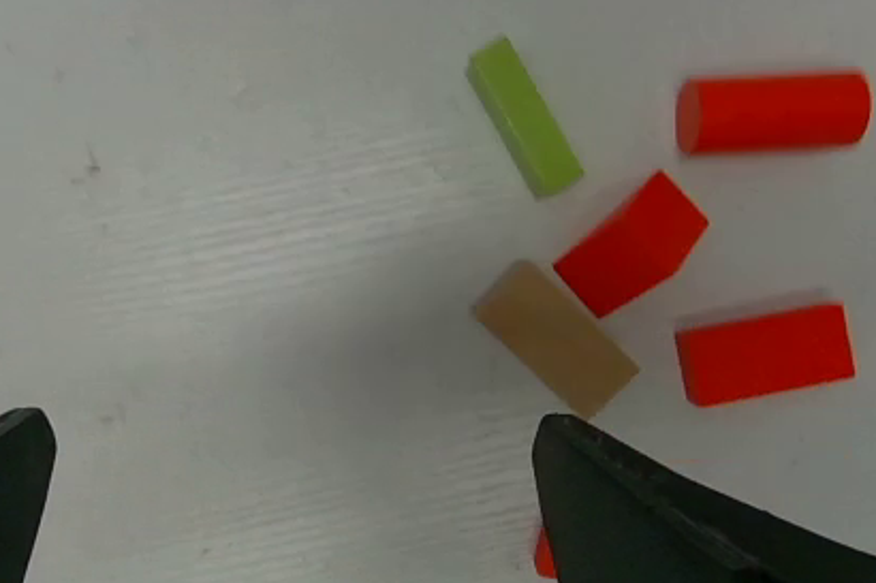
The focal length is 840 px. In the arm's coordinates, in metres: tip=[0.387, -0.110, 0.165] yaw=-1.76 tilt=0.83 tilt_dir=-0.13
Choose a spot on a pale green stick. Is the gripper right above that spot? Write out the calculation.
Pale green stick: pixel (526, 118)
Going straight down, the gripper lands at: (335, 362)
Offset right in the image ≈ 0.060 m
Offset up in the image ≈ 0.078 m
Image right, in the arm's axes = (cos(yaw), sin(yaw)) = (cos(-1.76), sin(-1.76)) = (-0.188, -0.982)
Image up, in the arm's axes = (-sin(yaw), cos(yaw)) = (0.982, -0.188)
Move = offset right × image right + offset up × image up = 0.060 × (-0.188, -0.982) + 0.078 × (0.982, -0.188) = (0.065, -0.074) m
Goal = tip + move = (0.387, -0.110) + (0.065, -0.074) = (0.452, -0.184) m
Length of the move = √(0.065² + (-0.074)²) = 0.098 m
Lined up (within 0.02 m)? 0.098 ≥ 0.02, so no
